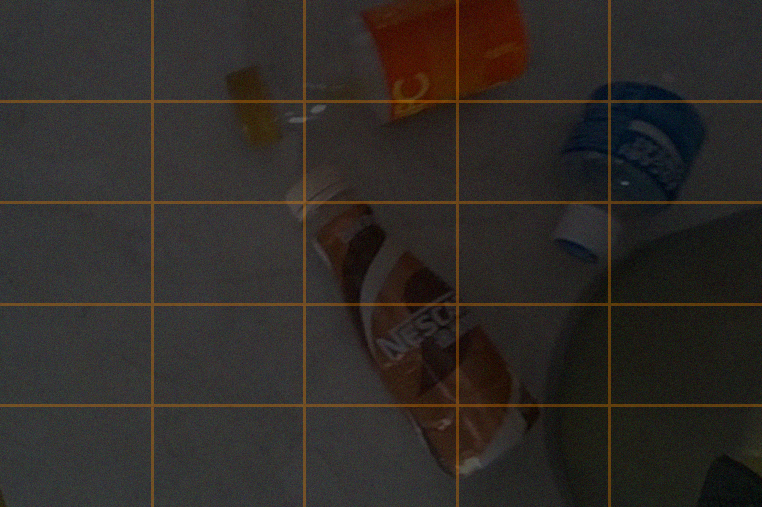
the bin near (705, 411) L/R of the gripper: right
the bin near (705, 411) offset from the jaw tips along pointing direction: 12.3 cm
